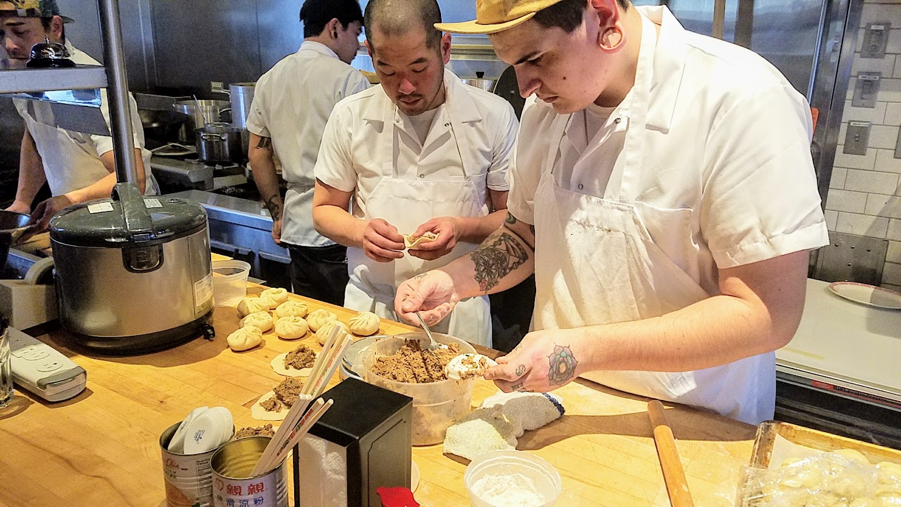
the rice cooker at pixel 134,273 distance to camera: 2.21 meters
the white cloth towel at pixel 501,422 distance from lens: 1.93 meters
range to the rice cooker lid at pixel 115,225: 2.21 meters
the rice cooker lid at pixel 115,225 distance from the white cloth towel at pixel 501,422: 1.07 meters
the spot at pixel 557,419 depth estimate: 2.02 meters
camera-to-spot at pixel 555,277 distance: 2.19 meters
